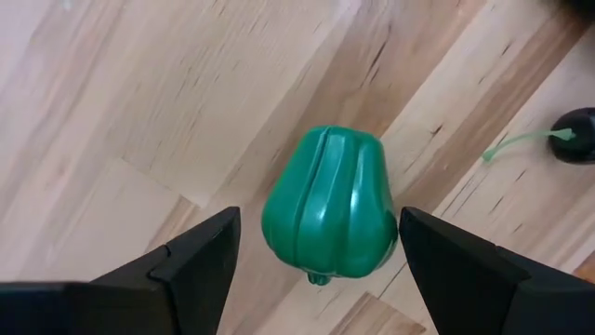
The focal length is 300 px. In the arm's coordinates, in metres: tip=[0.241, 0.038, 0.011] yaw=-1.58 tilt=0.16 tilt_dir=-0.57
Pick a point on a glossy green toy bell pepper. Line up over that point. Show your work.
Glossy green toy bell pepper: pixel (327, 202)
Spot straight below the gripper: (327, 222)
Gap right in the picture ≈ -0.002 m
Gap up in the picture ≈ 0.011 m
Picture right, in the arm's axes = (cos(yaw), sin(yaw)) = (cos(-1.58), sin(-1.58)) = (-0.009, -1.000)
Picture up, in the arm's axes = (-sin(yaw), cos(yaw)) = (1.000, -0.009)
Move = gap right * picture right + gap up * picture up = -0.002 * (-0.009, -1.000) + 0.011 * (1.000, -0.009) = (0.011, 0.002) m
Goal = tip + move = (0.241, 0.038) + (0.011, 0.002) = (0.252, 0.040) m
Length of the move = sqrt(0.011^2 + 0.002^2) = 0.011 m
Lined up before the move (within 0.02 m)? 0.011 < 0.02, so yes
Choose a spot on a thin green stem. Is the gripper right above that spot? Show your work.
Thin green stem: pixel (560, 134)
Spot straight below the gripper: (327, 222)
Gap right in the picture ≈ 0.103 m
Gap up in the picture ≈ 0.029 m
Picture right, in the arm's axes = (cos(yaw), sin(yaw)) = (cos(-1.58), sin(-1.58)) = (-0.009, -1.000)
Picture up, in the arm's axes = (-sin(yaw), cos(yaw)) = (1.000, -0.009)
Move = gap right * picture right + gap up * picture up = 0.103 * (-0.009, -1.000) + 0.029 * (1.000, -0.009) = (0.028, -0.103) m
Goal = tip + move = (0.241, 0.038) + (0.028, -0.103) = (0.269, -0.065) m
Length of the move = sqrt(0.028^2 + (-0.103)^2) = 0.107 m
Lined up (within 0.02 m)? 0.107 >= 0.02, so no
